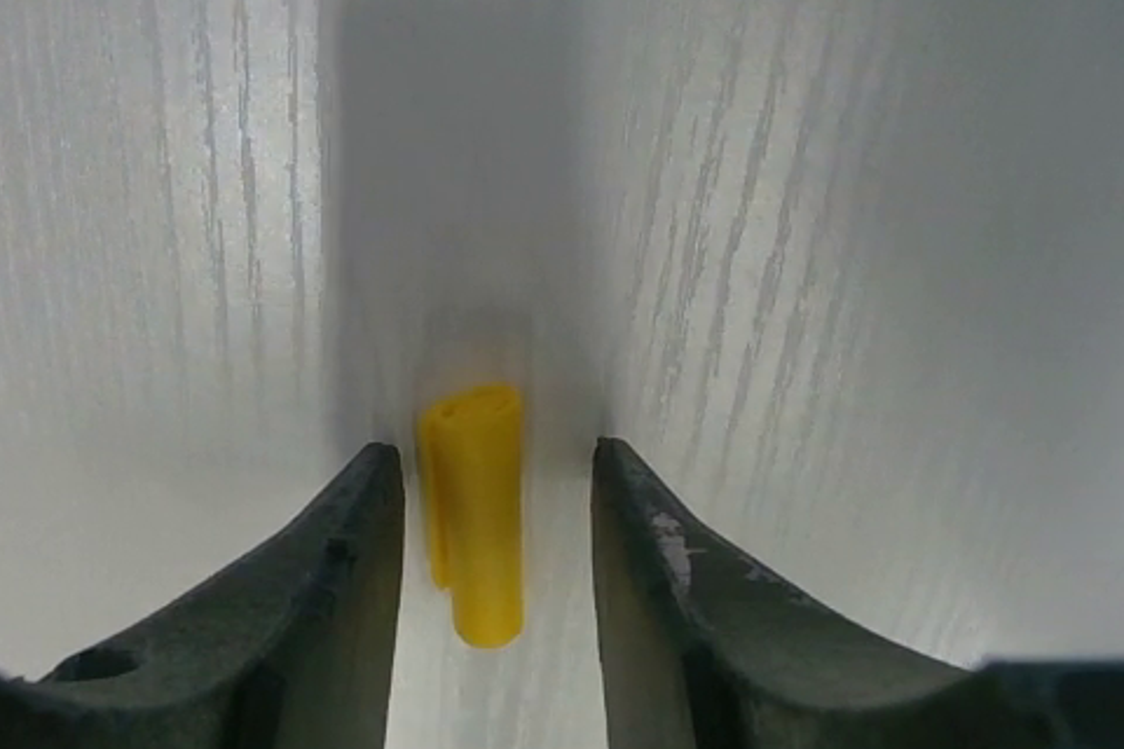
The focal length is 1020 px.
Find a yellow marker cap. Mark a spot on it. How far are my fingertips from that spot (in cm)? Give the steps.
Where the fingertips would meet: pixel (494, 464), depth ≈ 14.9 cm
Yellow marker cap: pixel (474, 422), depth ≈ 14.1 cm
Ahead = object depth − fingertip depth = 14.1 − 14.9 = -0.8 cm
Right of the fingertips ≈ -0.3 cm
Down from the fingertips ≈ -0.7 cm
Distance = √(ahead² + right² + down²) = √((-0.8)² + (-0.3)² + (-0.7)²) = 1.1 cm
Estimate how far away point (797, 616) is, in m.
0.085
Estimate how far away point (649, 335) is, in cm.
14.3
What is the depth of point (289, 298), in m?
0.139
